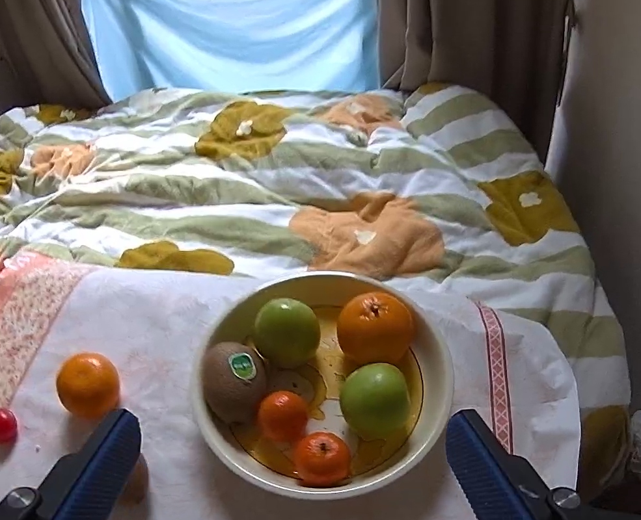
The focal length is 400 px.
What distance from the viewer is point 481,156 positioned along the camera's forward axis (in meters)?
0.890

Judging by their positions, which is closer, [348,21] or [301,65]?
[348,21]

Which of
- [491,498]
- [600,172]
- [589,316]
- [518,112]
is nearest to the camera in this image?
[491,498]

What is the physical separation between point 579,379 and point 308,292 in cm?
41.5

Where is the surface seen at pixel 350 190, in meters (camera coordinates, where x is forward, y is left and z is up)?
(0.788, -0.060, 0.138)

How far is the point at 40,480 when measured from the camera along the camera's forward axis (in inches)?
9.36

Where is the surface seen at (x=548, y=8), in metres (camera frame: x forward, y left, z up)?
(0.885, -0.701, 0.784)

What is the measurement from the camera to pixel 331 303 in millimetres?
357

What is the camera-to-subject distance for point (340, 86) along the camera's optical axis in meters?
1.379

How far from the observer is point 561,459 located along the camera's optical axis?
8.97 inches

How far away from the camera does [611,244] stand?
82.5 cm

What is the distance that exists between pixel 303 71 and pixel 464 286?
109.4 cm

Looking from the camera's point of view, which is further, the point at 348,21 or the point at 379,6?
the point at 348,21

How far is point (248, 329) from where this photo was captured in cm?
33.8

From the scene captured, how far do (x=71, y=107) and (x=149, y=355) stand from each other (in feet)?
4.977

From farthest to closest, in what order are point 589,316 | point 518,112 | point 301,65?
point 301,65, point 518,112, point 589,316

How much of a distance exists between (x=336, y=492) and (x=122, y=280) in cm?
33.2

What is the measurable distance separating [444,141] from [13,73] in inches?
66.20

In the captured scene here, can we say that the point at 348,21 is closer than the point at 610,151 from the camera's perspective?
No

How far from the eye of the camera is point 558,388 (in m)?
0.277

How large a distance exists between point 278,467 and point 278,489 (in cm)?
3.7

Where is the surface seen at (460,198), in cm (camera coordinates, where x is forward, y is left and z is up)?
(72.9, -26.8, 12.1)

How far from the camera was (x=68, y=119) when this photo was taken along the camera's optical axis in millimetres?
1252
